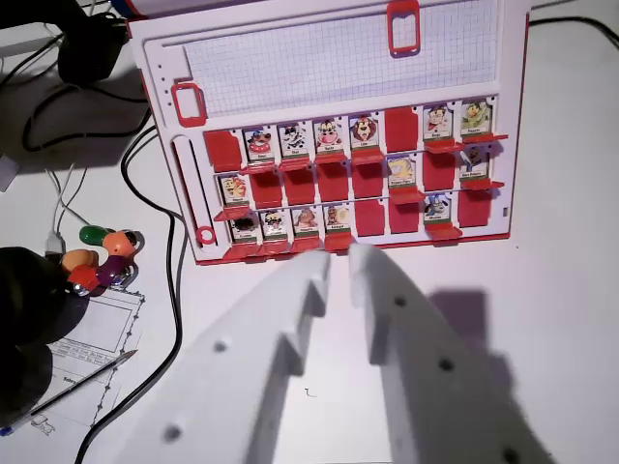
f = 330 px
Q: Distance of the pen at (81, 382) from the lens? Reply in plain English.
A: The picture puts the pen at (81, 382) at a depth of 31.8 centimetres.
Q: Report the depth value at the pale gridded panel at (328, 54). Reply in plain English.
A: Measured from the camera, the pale gridded panel at (328, 54) is 27.0 centimetres away.
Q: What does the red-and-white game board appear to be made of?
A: It appears to be made of plastic.
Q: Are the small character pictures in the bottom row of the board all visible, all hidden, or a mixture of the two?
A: A mixture of the two
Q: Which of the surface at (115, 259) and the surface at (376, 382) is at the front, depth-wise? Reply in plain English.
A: Of the surface at (115, 259) and the surface at (376, 382), nearest the camera position is the surface at (376, 382).
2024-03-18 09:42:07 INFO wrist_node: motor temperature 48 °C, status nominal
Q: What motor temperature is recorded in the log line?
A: 48 °C
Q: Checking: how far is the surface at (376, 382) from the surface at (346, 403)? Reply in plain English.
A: distance from the surface at (376, 382) to the surface at (346, 403) is roughly 3.1 centimetres
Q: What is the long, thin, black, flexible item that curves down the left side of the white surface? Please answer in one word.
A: Cable
